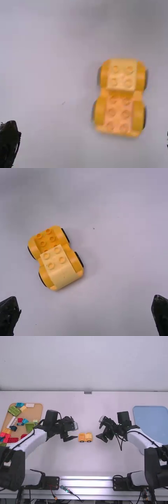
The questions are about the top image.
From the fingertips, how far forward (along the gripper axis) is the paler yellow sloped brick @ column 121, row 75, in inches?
Around 3.8 inches.

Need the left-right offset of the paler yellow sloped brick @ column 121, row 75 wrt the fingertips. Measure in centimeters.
Right 3.5 centimeters.

